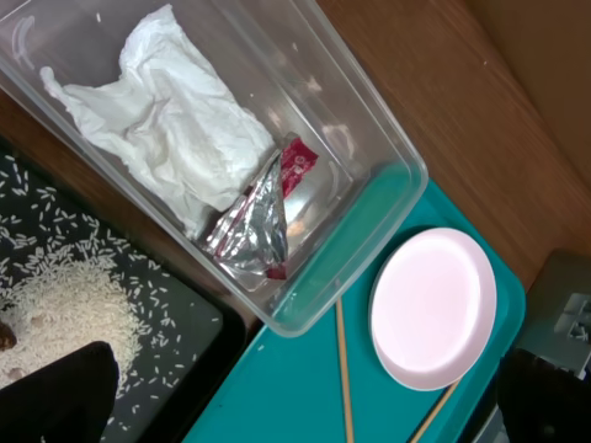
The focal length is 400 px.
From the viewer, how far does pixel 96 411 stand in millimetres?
88

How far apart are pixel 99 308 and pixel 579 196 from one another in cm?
65.2

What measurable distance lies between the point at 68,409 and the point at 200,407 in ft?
1.022

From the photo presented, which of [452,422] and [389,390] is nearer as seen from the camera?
[389,390]

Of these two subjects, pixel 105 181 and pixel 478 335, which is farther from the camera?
pixel 478 335

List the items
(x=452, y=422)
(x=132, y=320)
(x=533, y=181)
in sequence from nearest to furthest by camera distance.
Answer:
(x=132, y=320) → (x=452, y=422) → (x=533, y=181)

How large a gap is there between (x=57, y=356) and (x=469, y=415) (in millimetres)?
460

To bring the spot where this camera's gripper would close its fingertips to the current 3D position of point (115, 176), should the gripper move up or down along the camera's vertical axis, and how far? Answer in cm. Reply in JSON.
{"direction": "up", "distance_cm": 6.9}

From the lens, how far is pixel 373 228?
34.2cm

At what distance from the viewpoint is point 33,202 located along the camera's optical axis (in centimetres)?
30.8

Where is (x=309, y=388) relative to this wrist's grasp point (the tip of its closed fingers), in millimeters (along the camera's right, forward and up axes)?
(13, 314, -137)

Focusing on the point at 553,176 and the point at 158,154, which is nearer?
the point at 158,154

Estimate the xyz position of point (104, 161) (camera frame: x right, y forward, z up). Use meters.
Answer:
(-0.144, 0.306, 0.045)

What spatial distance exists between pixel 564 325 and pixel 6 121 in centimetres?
61.4

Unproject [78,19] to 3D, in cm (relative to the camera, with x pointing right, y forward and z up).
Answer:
(-17.0, 31.7, 15.9)

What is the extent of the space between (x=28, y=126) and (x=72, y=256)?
0.342 ft

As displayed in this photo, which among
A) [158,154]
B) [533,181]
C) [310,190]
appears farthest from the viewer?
[533,181]

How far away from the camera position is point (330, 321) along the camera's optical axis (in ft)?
1.366

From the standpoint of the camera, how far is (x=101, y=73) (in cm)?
32.5

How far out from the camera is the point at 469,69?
0.486 m

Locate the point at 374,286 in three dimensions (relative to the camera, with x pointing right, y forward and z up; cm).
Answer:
(8.5, 42.6, -6.9)

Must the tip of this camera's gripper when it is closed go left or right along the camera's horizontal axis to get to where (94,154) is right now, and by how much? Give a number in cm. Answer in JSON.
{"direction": "left", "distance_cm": 15.2}

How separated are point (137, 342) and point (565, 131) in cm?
59.1

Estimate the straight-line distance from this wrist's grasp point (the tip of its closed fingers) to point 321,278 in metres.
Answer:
0.256

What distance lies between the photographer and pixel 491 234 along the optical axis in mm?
512

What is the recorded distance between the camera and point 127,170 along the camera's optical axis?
320 mm

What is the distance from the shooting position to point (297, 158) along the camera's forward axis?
0.346 meters
